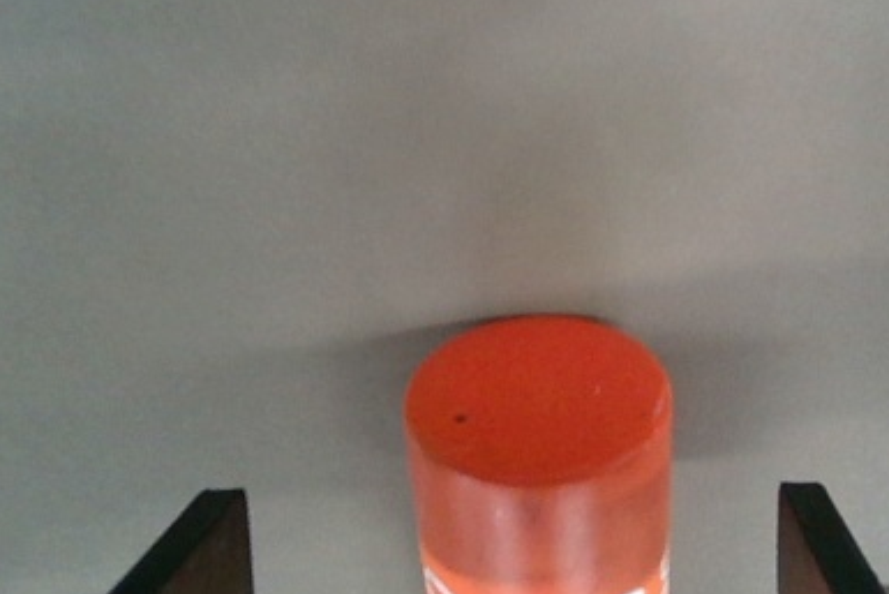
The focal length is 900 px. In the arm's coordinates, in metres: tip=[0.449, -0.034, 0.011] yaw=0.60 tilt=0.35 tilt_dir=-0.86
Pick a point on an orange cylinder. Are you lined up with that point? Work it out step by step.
Orange cylinder: pixel (539, 493)
Spot straight below the gripper: (519, 506)
Offset right in the image ≈ 0.005 m
Offset up in the image ≈ 0.021 m
Image right, in the arm's axes = (cos(yaw), sin(yaw)) = (cos(0.60), sin(0.60)) = (0.825, 0.565)
Image up, in the arm's axes = (-sin(yaw), cos(yaw)) = (-0.565, 0.825)
Move = offset right · image right + offset up · image up = 0.005 · (0.825, 0.565) + 0.021 · (-0.565, 0.825) = (-0.008, 0.020) m
Target = tip + move = (0.449, -0.034) + (-0.008, 0.020) = (0.441, -0.014) m
Length of the move = √((-0.008)² + 0.020²) = 0.022 m
Lined up (within 0.02 m)? 0.022 ≥ 0.02, so no
